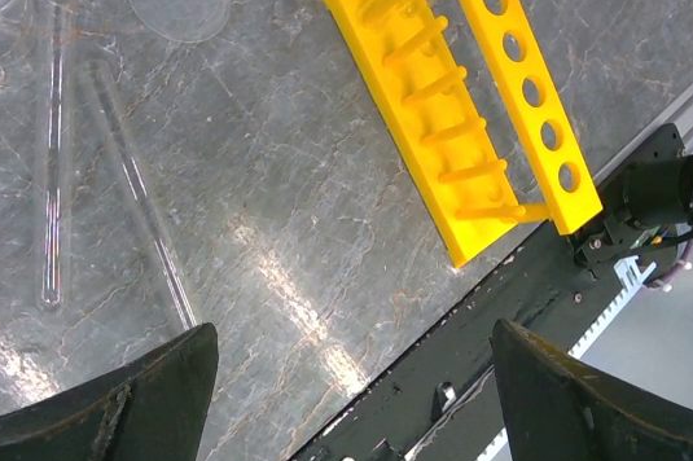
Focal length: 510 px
Q1. Is the test tube at (55,144) positioned to the left or right of the gripper in this frame?
A1. left

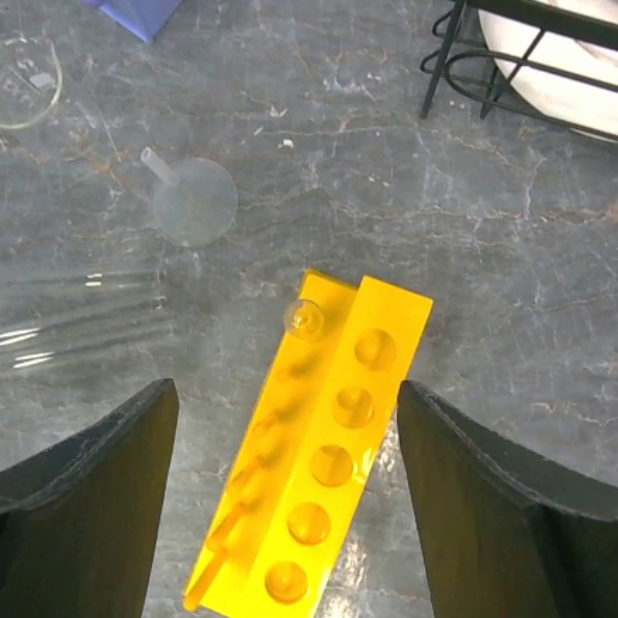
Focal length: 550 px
Q2. Is the translucent round funnel at (197,197) positioned to the left or right of the gripper in this frame?
A2. left

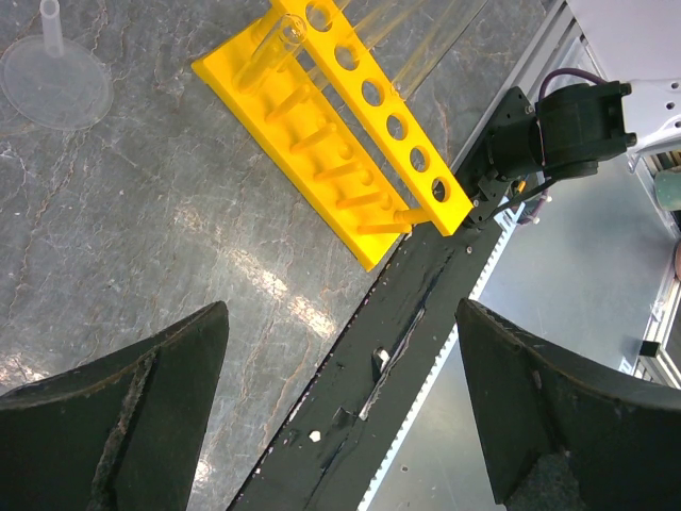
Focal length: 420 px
Q3. Is the translucent round funnel at (53,80) positioned to the left or right of the gripper in this frame?
A3. left

